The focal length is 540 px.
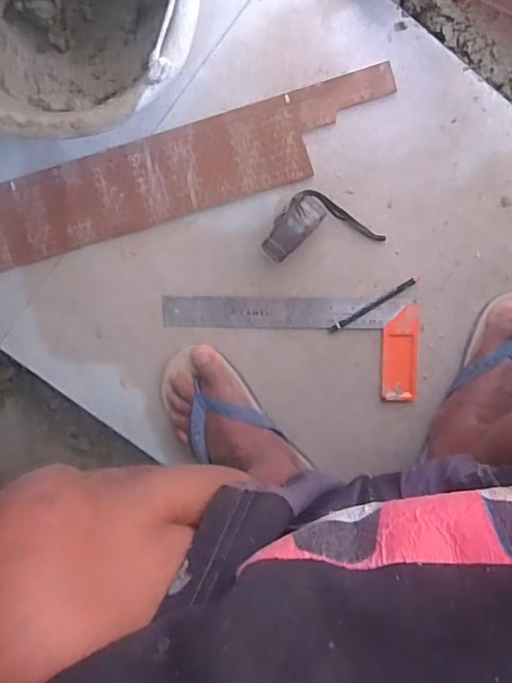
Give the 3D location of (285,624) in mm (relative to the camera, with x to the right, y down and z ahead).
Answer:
(13, 107, 224)

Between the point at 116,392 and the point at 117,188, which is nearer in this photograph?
the point at 117,188

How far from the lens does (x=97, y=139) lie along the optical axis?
0.611m

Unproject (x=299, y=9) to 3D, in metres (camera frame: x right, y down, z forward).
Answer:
(0.048, -0.366, 0.543)

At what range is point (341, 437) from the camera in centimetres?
69.1

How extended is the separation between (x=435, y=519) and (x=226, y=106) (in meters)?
0.499

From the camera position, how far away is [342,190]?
59.4cm

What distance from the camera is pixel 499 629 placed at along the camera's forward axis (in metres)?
0.219

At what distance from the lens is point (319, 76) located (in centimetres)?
56.0

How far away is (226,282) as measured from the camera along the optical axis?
0.644 metres

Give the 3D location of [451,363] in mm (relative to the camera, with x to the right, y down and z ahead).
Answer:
(239, 25, 637)

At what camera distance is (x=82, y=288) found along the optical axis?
0.660 m

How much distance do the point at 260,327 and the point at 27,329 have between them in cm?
28.1

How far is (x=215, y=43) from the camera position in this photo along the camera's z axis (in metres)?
0.561

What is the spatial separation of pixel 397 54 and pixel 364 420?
0.434 meters

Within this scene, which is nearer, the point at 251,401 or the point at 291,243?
the point at 291,243

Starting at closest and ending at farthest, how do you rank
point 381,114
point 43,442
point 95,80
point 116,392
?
point 95,80, point 381,114, point 116,392, point 43,442

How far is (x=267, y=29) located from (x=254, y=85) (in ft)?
0.202

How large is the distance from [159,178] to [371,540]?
0.477m

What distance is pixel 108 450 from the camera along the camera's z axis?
0.757 meters

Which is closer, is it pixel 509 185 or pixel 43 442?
pixel 509 185

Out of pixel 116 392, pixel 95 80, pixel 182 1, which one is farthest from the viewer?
pixel 116 392

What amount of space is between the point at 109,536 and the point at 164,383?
391mm
